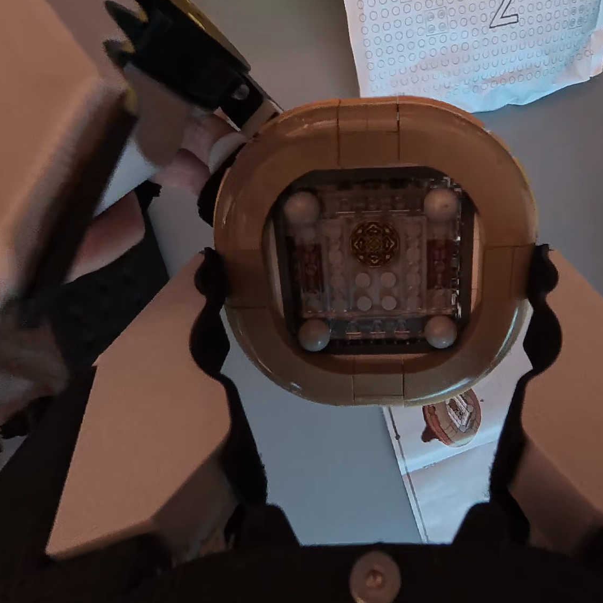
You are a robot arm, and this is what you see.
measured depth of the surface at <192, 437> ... 7.7 centimeters.
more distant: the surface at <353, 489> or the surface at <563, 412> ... The surface at <353, 489>.
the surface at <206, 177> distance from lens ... 17.9 centimeters.
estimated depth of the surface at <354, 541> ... 44.0 centimeters.
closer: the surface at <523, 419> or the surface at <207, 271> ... The surface at <523, 419>.
